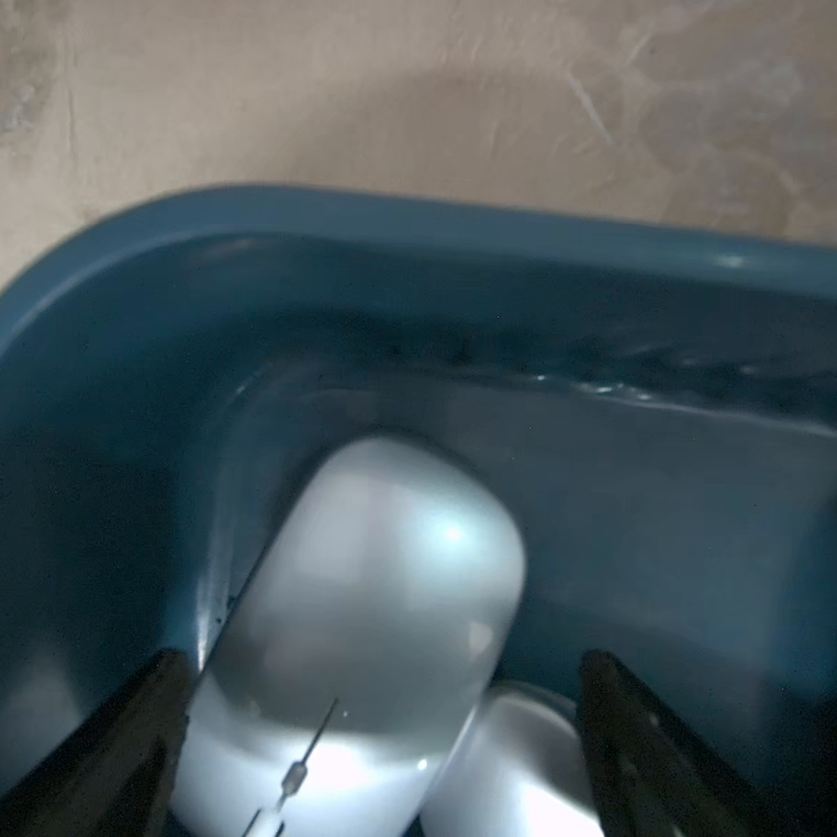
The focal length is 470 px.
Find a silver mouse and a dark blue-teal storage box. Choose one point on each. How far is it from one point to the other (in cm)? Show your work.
Silver mouse: pixel (358, 580), depth ≈ 10.0 cm
Dark blue-teal storage box: pixel (374, 217), depth ≈ 5.6 cm
Difference across the image ≈ 5.5 cm
Depth difference = 10.0 - 5.6 = 4.4 cm
Straight-line distance = sqrt(difference across the image^2 + depth difference^2) = sqrt(5.5^2 + 4.4^2) = 7.0 cm
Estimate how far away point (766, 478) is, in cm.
11.7
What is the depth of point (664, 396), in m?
0.116
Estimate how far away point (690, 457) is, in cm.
11.8
